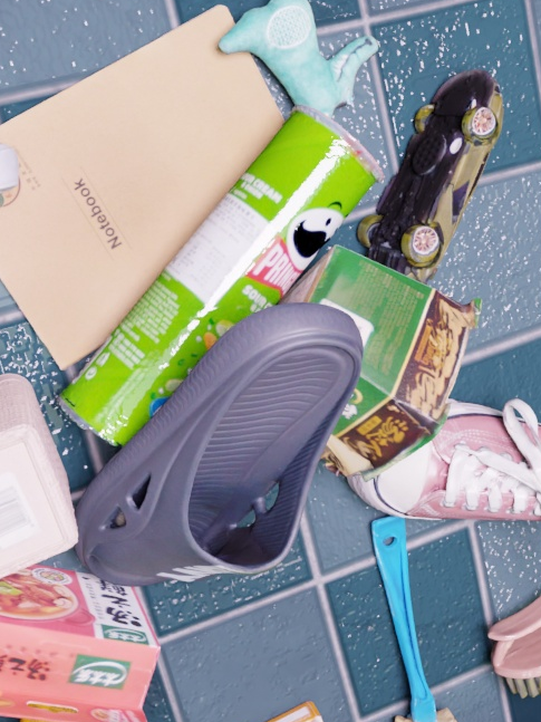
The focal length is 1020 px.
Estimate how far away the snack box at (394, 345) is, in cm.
65.2
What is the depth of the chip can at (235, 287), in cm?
63.5
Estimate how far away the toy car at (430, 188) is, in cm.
68.5
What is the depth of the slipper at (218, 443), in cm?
59.4
